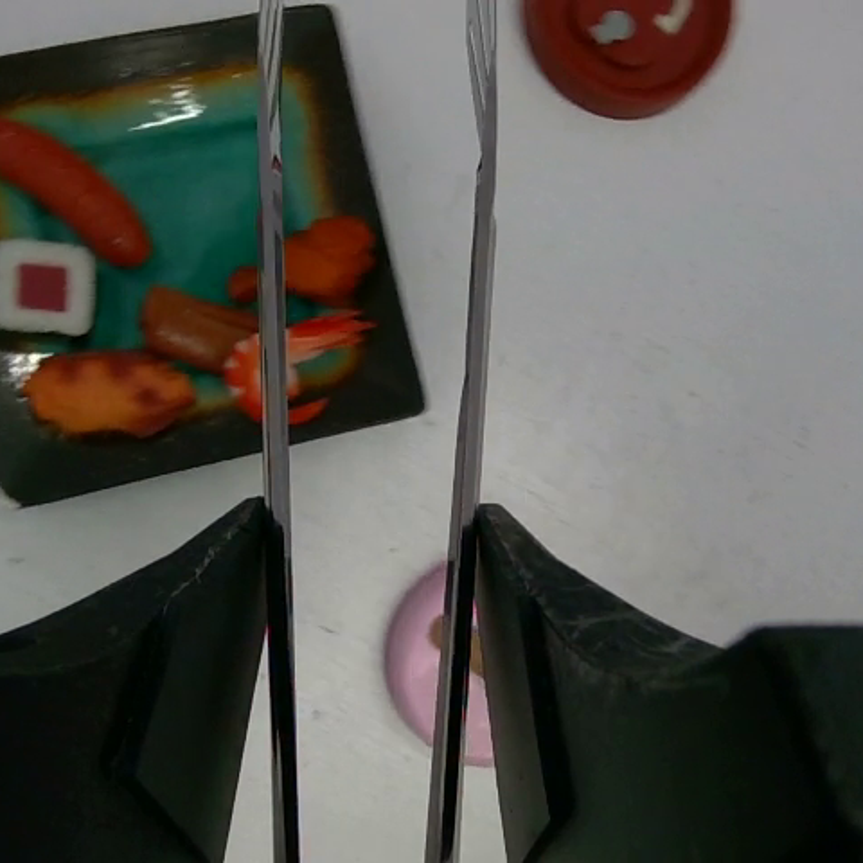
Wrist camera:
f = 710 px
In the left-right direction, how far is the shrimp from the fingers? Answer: 32 millimetres to the left
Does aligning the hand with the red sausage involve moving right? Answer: no
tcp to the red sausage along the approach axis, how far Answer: 219 millimetres
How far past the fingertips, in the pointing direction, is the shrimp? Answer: 171 millimetres
